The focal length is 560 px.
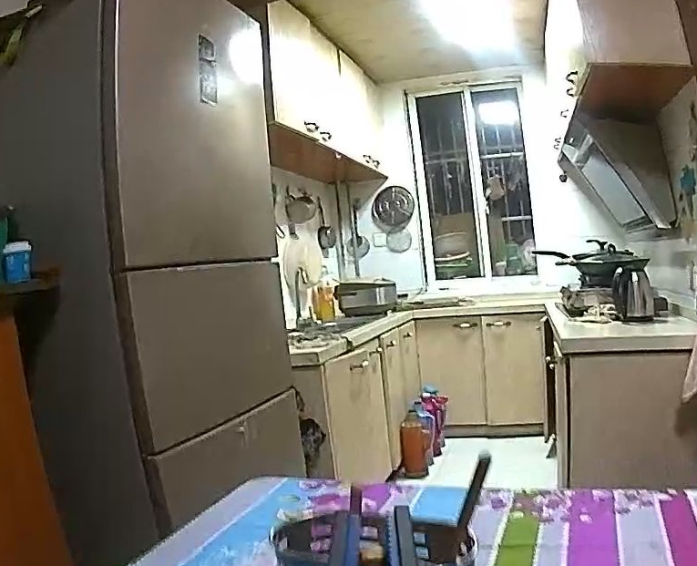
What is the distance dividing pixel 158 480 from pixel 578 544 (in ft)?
2.556

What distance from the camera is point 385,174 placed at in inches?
142.26

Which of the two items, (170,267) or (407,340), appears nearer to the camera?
(170,267)

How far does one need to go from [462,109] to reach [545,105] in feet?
1.850

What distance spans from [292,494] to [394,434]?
1948 millimetres

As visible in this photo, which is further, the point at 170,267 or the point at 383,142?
the point at 383,142

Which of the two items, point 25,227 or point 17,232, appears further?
point 25,227

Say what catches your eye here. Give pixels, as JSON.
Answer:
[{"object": "dark utensil", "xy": [476, 488]}, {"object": "metal utensil holder", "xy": [307, 543]}]

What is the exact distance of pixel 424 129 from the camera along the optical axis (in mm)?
3762

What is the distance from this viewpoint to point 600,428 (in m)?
1.618

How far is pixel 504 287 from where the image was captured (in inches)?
139.32

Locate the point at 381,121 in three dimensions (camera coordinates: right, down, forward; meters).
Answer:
(0.212, -1.111, 3.720)

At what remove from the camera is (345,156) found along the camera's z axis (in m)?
2.886

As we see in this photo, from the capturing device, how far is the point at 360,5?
2.520m

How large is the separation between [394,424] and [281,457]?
1381 mm

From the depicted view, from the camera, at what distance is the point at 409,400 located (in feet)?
9.742

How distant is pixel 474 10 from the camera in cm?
260.5

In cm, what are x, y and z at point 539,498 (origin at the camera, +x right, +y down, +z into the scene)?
(26.1, 28.5, 68.6)
